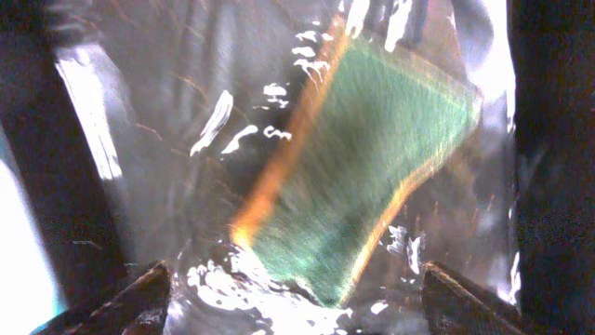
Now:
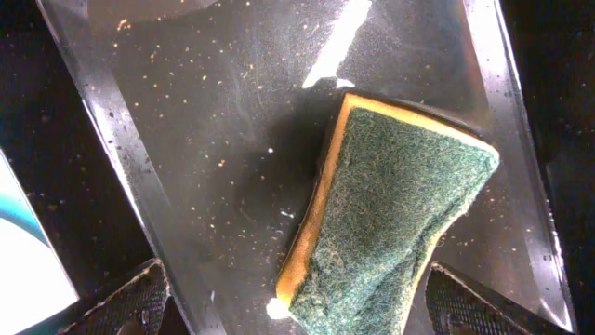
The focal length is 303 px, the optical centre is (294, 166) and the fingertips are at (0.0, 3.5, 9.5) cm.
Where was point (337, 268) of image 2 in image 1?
[304, 205]
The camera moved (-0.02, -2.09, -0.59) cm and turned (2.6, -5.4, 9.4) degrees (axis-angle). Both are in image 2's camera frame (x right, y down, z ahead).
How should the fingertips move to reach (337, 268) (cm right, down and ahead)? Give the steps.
Same point in image 1: (304, 205)
Lens distortion: small
With the camera's turn undone = (304, 205) rotated by (-2.6, 5.4, -9.4) degrees = (340, 215)
Shift in y = 215 − 268 = -53 px
Pixels from centre = 215 − 166 = 49 px
Depth = (focal length × move down − pixels from centre × move ahead) ÷ shift = (303 × (-2.09) − 49 × (-0.59)) ÷ (-53) = (-633.27 − (-28.91)) ÷ (-53) = -604.36 ÷ (-53) = 11.4 cm
Right of the camera = (x − centre x) × depth ÷ focal length = (337 − 294) × 11.4 ÷ 303 = 1.6 cm
Down from the camera = (y − centre y) × depth ÷ focal length = (268 − 166) × 11.4 ÷ 303 = 3.8 cm
Offset = (right, down, depth) − fingertips = (1.6, 3.8, 11.4) − (0.0, 3.5, 9.5) = (1.6, 0.3, 1.9) cm
If I closed now, would that point be between the fingertips? no
